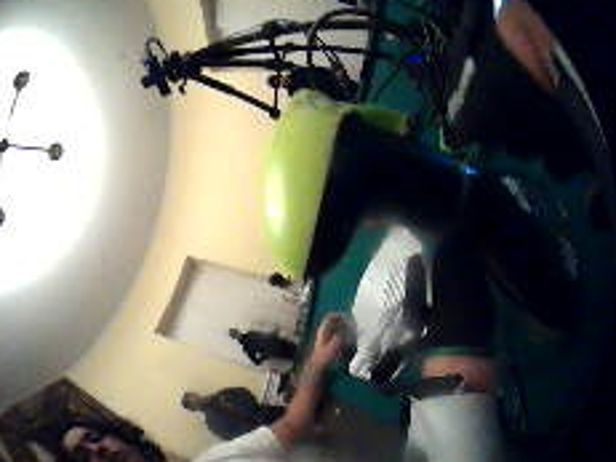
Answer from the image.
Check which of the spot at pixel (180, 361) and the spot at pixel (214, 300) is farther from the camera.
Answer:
Probably the spot at pixel (214, 300).
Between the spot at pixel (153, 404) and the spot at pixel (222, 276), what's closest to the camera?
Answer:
The spot at pixel (153, 404) is nearer.
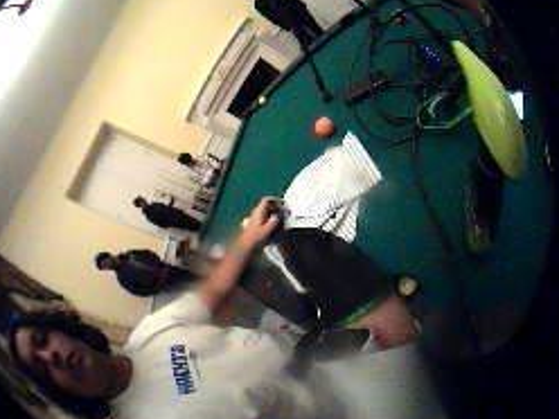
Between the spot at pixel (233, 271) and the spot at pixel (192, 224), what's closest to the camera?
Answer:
The spot at pixel (233, 271) is nearer.
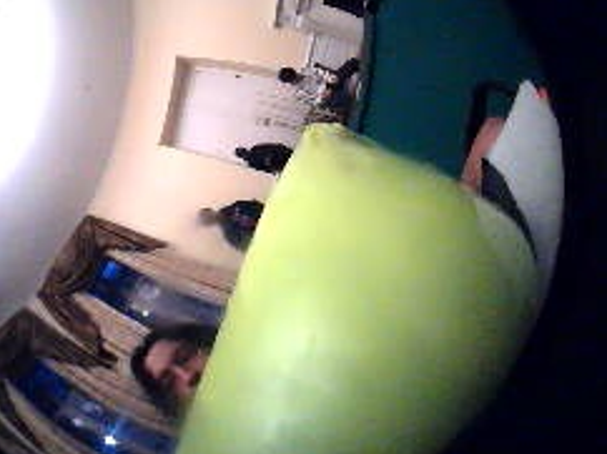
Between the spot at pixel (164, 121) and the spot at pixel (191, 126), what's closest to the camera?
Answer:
The spot at pixel (164, 121) is nearer.
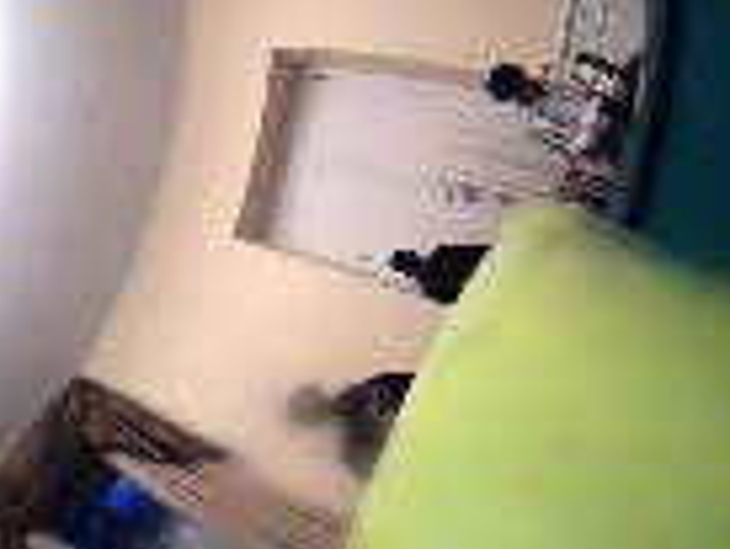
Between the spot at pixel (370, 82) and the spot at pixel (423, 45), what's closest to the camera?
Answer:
The spot at pixel (423, 45) is nearer.
